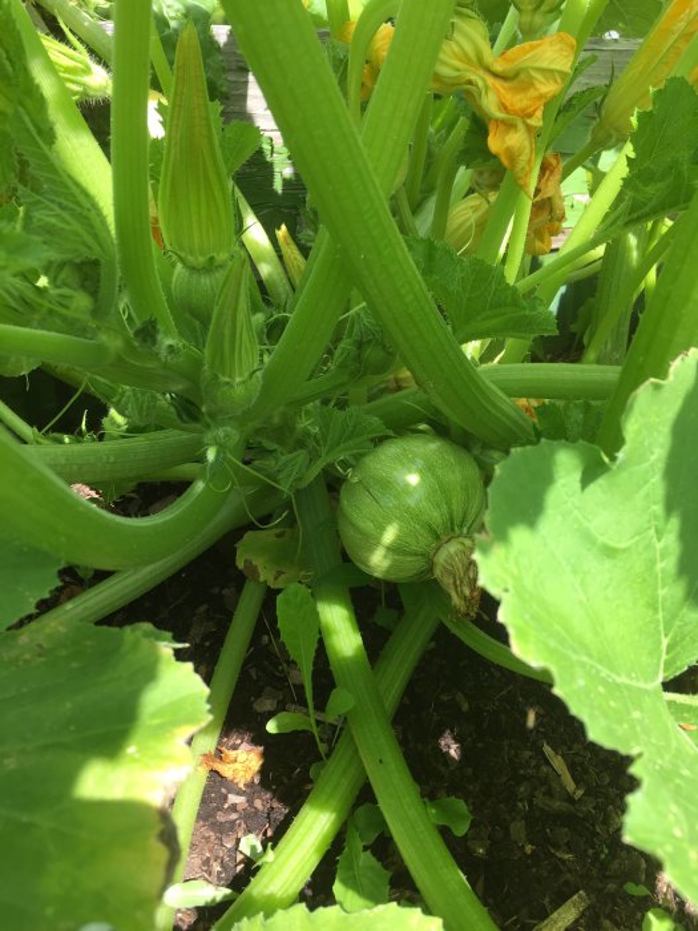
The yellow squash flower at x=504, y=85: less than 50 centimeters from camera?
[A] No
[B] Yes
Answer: A
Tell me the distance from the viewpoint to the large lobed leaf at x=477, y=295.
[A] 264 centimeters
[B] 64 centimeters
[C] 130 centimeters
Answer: B
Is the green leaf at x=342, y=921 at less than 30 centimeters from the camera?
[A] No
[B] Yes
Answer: A
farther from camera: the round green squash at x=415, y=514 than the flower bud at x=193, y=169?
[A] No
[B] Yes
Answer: B
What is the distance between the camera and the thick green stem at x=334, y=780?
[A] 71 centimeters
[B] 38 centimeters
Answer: A
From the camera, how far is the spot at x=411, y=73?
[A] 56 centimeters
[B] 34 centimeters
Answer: A
